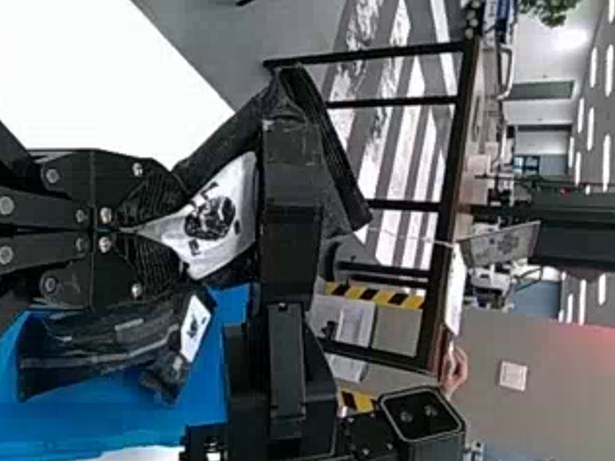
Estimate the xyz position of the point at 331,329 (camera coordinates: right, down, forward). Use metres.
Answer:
(0.147, 0.594, 2.520)

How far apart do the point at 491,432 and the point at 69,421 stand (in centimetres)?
220.2

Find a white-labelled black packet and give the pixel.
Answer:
[226, 212]

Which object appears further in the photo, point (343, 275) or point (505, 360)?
point (343, 275)

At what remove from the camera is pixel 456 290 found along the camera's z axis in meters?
1.333

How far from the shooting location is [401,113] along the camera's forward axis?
403.9 cm

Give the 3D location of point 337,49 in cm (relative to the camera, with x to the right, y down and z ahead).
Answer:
(19.1, -114.2, 263.9)

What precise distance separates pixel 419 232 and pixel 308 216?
4.972 metres

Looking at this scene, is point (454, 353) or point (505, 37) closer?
point (454, 353)

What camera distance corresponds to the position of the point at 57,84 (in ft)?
1.248

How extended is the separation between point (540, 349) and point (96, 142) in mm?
2318

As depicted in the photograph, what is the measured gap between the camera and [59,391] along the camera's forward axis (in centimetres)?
41.3

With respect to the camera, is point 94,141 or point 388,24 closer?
point 94,141

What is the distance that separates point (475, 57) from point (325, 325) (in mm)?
1671

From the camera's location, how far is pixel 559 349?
208.4 centimetres

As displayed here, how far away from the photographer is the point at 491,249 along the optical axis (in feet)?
4.364

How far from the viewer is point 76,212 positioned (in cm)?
13.7

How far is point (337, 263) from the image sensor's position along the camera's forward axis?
9.733 ft
